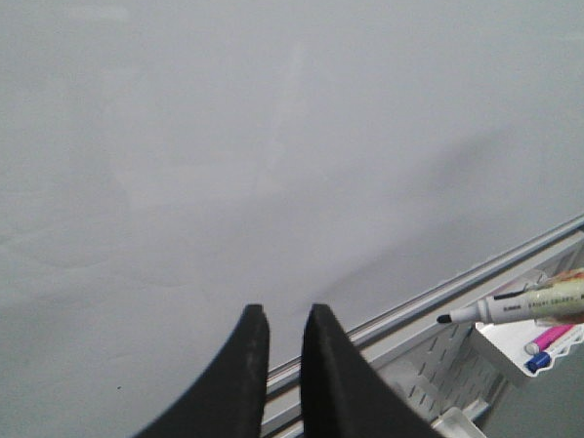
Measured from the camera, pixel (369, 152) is 0.282 m away.
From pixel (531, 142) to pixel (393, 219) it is 0.165 m.
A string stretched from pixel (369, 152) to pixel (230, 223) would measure 0.095 m.
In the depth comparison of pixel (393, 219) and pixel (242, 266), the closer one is pixel (242, 266).
